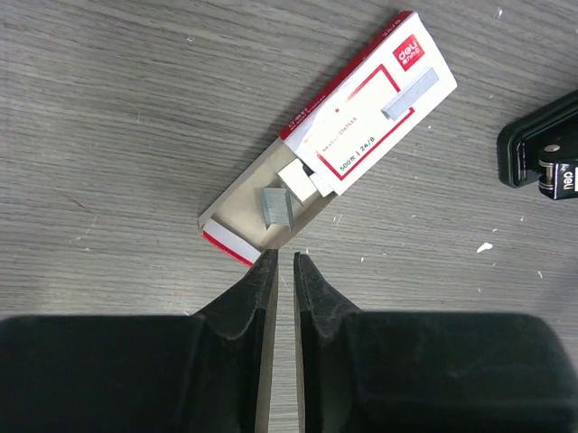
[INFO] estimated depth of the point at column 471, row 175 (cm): 18.9
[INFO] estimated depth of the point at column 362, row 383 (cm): 3.8
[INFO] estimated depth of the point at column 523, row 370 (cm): 3.2
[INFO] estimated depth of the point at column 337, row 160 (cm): 15.2
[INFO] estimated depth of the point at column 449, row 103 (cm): 16.4
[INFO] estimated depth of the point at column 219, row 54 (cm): 13.2
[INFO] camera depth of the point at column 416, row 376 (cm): 3.1
